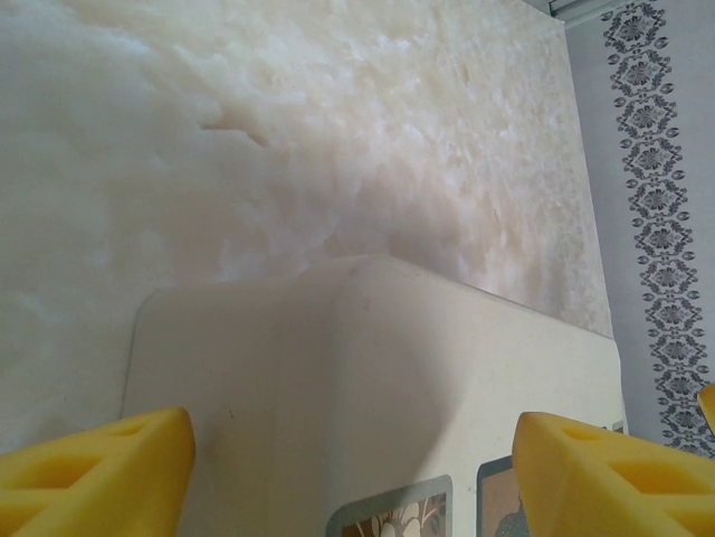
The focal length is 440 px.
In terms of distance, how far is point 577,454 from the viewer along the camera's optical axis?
7.1 cm

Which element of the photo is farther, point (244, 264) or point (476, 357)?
point (244, 264)

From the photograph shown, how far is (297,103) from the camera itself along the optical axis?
0.622ft

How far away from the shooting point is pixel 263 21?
0.178 meters

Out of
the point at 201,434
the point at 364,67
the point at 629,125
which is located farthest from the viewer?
the point at 629,125

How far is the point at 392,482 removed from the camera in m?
0.080

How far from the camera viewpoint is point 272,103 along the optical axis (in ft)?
0.584

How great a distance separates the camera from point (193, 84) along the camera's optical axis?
0.151m

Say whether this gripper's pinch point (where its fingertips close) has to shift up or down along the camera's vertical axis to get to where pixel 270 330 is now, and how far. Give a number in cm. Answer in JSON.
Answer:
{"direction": "up", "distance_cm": 2.3}

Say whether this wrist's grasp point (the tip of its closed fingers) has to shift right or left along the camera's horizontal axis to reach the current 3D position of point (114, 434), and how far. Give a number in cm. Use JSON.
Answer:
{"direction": "left", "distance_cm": 4.3}

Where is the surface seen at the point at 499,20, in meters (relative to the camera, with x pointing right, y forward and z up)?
(0.135, 0.393, 0.227)

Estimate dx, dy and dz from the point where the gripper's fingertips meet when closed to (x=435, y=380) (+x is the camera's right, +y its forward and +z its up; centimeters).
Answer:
(1.7, 0.0, 1.1)

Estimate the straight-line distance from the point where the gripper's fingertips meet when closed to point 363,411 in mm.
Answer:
21

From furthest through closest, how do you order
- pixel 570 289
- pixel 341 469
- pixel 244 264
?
pixel 570 289 > pixel 244 264 > pixel 341 469

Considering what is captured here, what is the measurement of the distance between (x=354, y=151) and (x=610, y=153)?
59.4 cm

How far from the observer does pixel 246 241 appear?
0.535 feet

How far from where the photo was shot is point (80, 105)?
0.404 feet

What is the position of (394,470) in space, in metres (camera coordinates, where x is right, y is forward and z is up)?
(0.008, 0.081, -0.037)

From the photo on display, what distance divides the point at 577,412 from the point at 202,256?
0.155m

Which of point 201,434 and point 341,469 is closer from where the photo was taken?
point 341,469

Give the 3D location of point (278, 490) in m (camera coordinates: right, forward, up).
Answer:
(-0.012, 0.076, -0.038)

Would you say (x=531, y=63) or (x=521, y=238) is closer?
(x=521, y=238)

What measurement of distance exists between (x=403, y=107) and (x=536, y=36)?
0.331 meters

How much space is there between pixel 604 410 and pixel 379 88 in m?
0.200

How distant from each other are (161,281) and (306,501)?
9.1 centimetres

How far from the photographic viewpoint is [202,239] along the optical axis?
0.149 meters

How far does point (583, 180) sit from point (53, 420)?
641 mm
